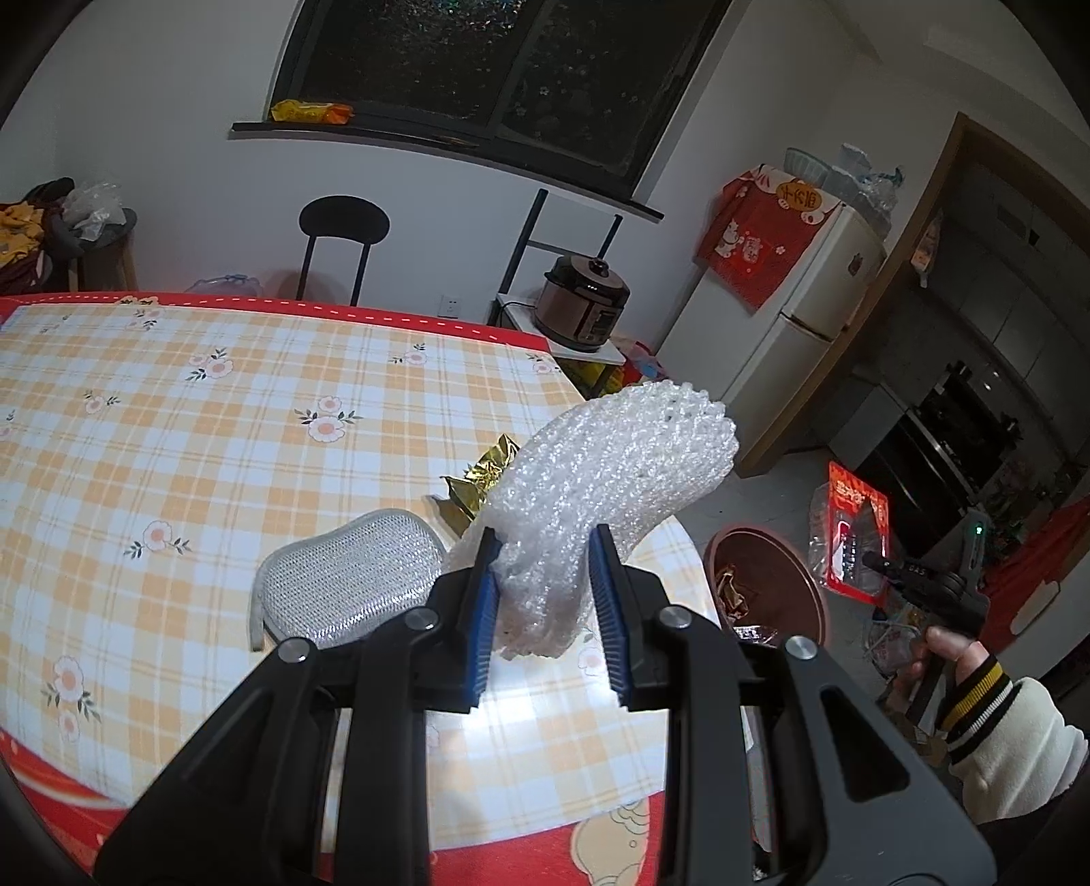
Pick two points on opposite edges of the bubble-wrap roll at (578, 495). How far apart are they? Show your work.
Real size ≈ 5.2 cm
Opposite edges: (524, 445), (634, 547)
Apparent size = √((634 - 524)² + (547 - 445)²) = 150 px
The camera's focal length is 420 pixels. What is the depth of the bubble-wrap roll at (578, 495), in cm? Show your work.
Depth = focal length × real size / apparent size = 420 × 5.2 / 150 = 14.6 cm
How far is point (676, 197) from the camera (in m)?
1.474
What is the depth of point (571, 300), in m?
1.263
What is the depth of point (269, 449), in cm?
34.3
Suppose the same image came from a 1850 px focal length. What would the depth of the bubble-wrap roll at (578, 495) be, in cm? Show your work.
Depth = focal length × real size / apparent size = 1850 × 5.2 / 150 = 64.1 cm
